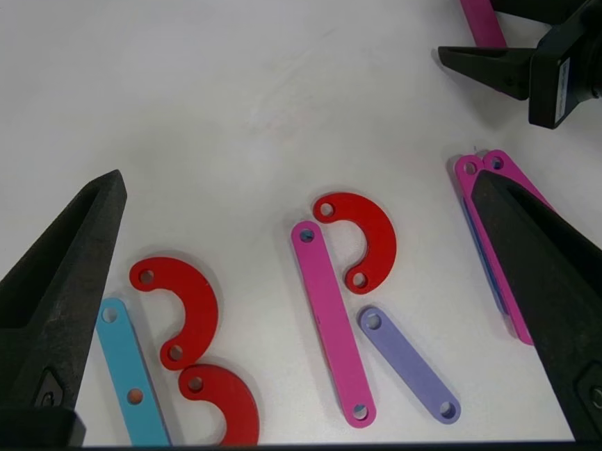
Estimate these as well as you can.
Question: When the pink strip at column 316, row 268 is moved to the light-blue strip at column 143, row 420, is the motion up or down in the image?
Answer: down

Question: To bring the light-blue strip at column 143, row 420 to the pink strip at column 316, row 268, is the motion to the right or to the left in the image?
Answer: right

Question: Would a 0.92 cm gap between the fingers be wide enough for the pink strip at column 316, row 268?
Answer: no

